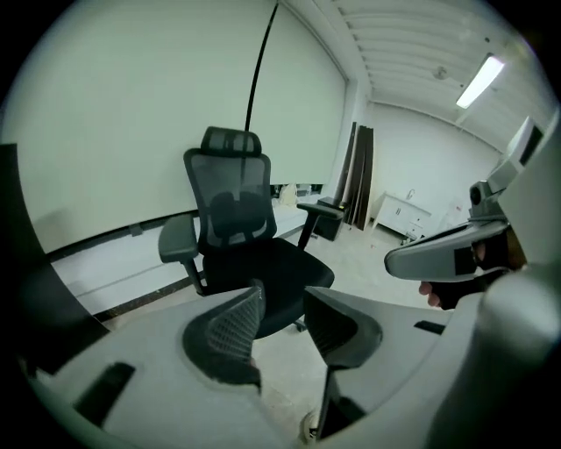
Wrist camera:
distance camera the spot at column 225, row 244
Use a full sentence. The camera is separated from the spot at column 225, row 244 by 0.706 metres.
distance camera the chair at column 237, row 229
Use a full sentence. The camera is separated from the chair at column 237, row 229 by 0.742 metres.
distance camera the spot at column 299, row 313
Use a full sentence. The camera is separated from the spot at column 299, row 313 by 0.433 metres.
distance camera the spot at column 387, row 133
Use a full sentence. The camera is separated from the spot at column 387, row 133 by 2.056 metres.
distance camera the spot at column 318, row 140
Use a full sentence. The camera is separated from the spot at column 318, row 140 by 1.616 metres.
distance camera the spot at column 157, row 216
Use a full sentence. The camera is separated from the spot at column 157, row 216 by 0.671 metres.
